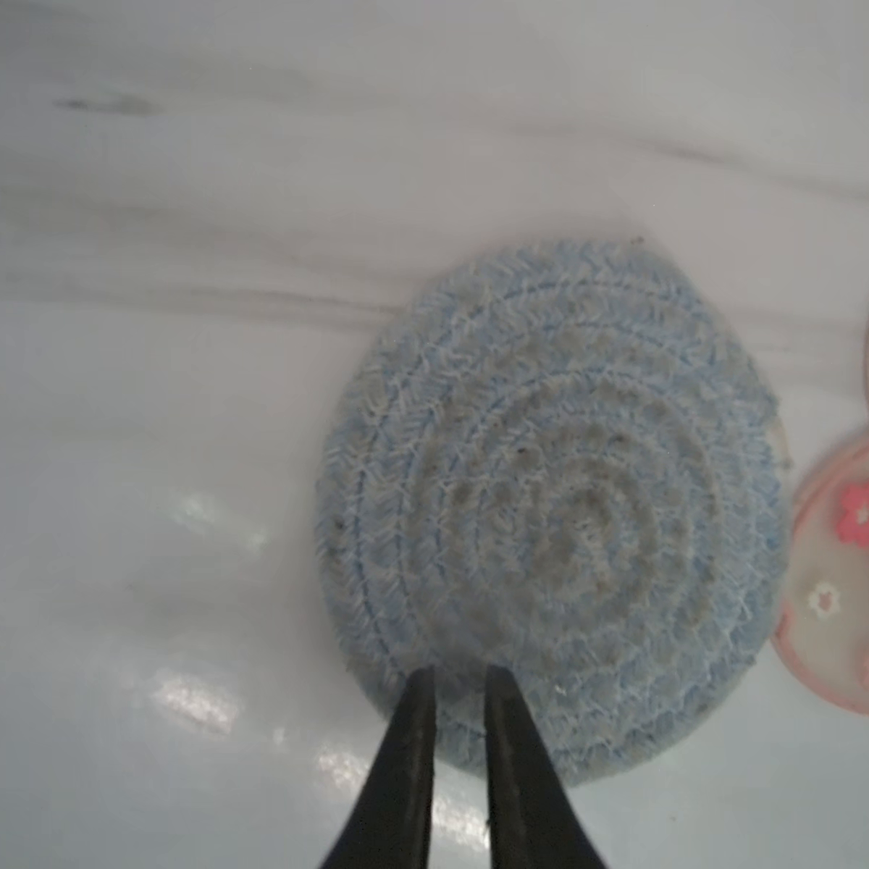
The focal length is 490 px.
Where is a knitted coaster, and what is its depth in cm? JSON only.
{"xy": [553, 526], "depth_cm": 10.4}
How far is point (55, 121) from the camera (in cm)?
8.6
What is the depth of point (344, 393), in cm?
9.7
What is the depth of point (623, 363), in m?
0.104
